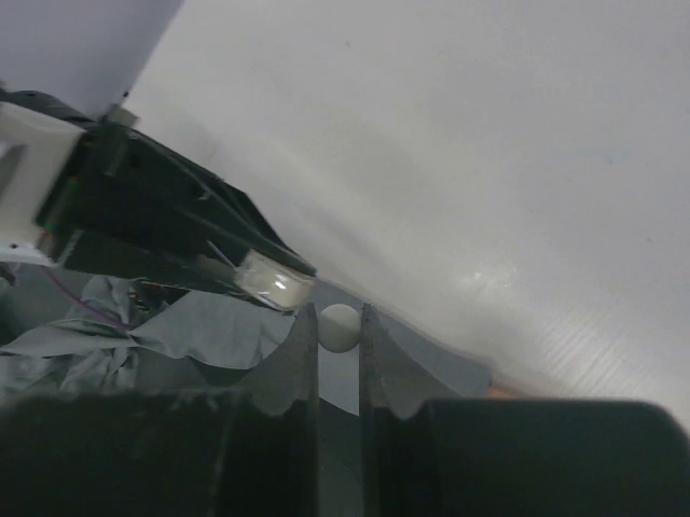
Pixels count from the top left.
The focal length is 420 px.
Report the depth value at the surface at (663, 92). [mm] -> 371 mm
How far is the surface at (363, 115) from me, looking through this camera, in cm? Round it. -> 49 cm
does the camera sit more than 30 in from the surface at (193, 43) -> no
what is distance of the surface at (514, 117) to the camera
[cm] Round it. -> 42 cm
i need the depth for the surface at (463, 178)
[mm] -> 434 mm
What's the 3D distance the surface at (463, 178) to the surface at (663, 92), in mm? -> 185 mm
